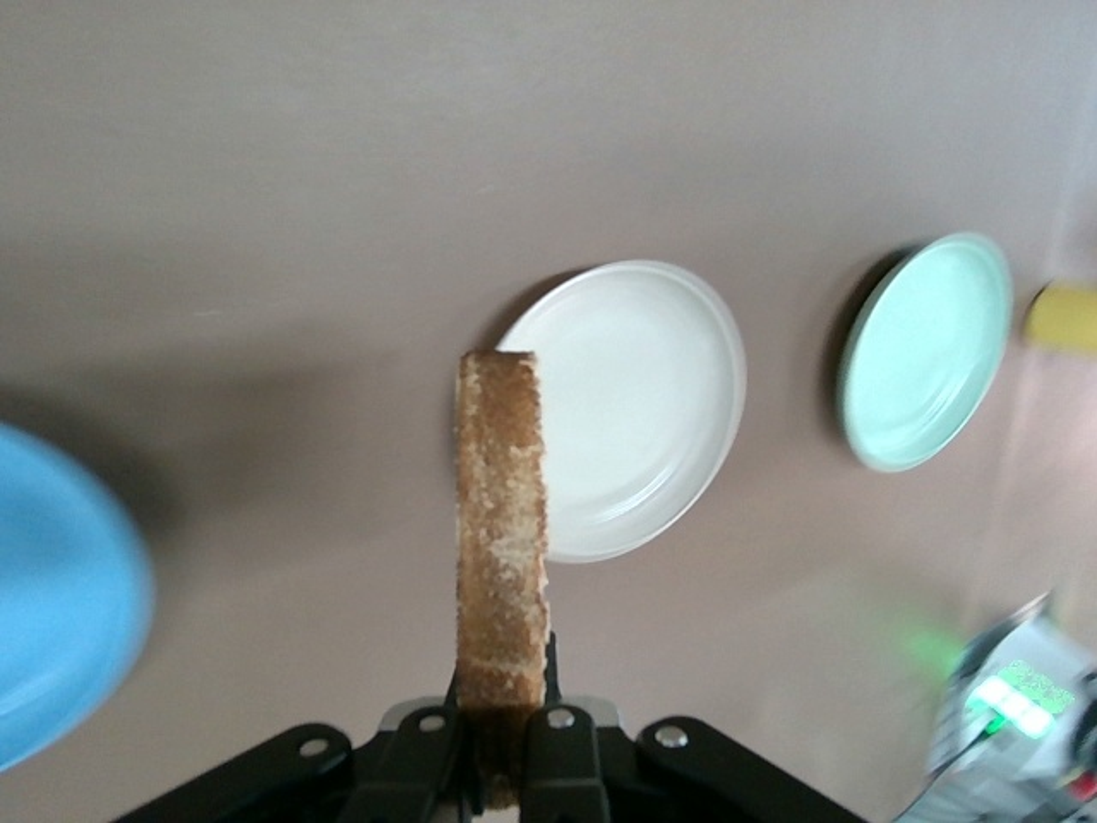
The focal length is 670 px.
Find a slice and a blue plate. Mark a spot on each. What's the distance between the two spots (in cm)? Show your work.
Slice: at (501, 487), depth ≈ 11.7 cm
Blue plate: at (74, 566), depth ≈ 31.6 cm
Offset across the image ≈ 22.9 cm
Depth offset = 31.6 - 11.7 = 19.9 cm
Distance = √(offset across the image² + depth offset²) = √(22.9² + 19.9²) = 30.3 cm
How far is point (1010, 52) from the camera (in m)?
0.513
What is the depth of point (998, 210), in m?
0.571
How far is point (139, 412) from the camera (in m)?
0.318
